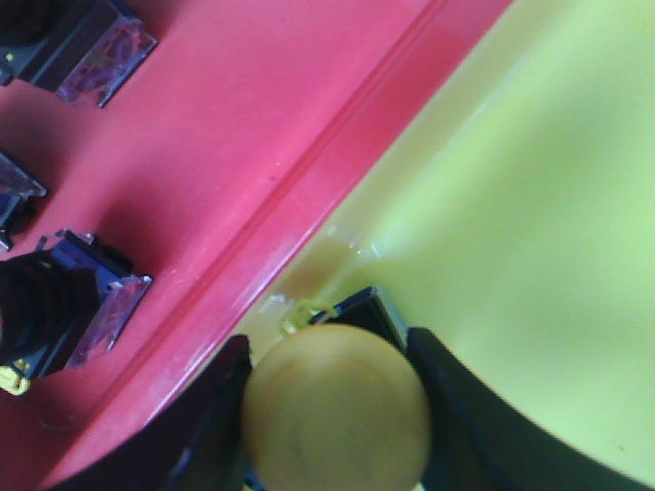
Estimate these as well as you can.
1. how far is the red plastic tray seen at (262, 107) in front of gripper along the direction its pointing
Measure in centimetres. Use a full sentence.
Counting only the direction the gripper points, the red plastic tray seen at (262, 107) is ahead of the jaw tips by 8cm.
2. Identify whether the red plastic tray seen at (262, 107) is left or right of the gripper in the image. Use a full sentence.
In this image, the red plastic tray seen at (262, 107) sits on the gripper's left.
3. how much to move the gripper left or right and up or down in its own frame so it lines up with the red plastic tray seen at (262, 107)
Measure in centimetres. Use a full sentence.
The sideways and vertical offset from the gripper's axis to the red plastic tray seen at (262, 107) is 2cm left and 5cm up.
